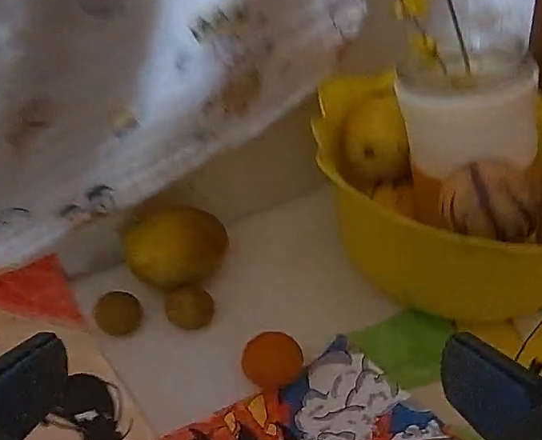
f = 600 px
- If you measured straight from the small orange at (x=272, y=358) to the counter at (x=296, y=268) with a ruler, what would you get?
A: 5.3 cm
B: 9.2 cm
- B: 9.2 cm
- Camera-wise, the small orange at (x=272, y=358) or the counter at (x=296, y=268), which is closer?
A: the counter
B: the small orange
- B: the small orange
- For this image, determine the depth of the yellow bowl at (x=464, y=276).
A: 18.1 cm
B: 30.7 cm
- B: 30.7 cm
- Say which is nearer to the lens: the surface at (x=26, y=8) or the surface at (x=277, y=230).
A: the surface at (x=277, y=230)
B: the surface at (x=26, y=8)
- B: the surface at (x=26, y=8)
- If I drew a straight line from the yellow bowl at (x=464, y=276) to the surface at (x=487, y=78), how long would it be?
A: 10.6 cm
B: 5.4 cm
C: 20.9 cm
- A: 10.6 cm
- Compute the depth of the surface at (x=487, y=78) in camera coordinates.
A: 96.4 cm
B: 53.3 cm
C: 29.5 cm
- C: 29.5 cm
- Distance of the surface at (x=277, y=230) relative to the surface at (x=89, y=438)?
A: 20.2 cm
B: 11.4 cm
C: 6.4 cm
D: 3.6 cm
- A: 20.2 cm
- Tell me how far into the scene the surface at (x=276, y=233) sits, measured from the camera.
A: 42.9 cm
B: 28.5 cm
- A: 42.9 cm
